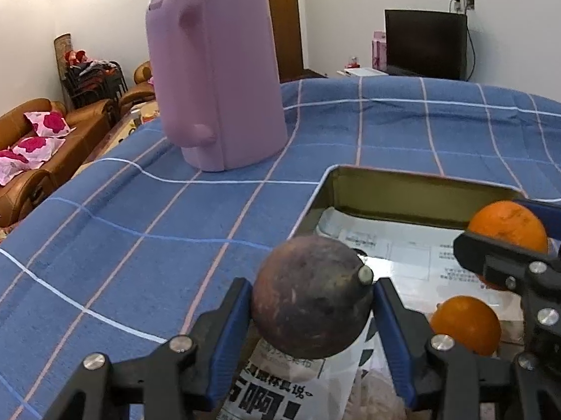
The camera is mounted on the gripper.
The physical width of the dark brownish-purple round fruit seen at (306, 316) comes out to 44 mm.
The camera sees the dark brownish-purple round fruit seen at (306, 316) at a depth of 97 mm.
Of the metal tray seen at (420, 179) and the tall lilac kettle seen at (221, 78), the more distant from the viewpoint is the tall lilac kettle.
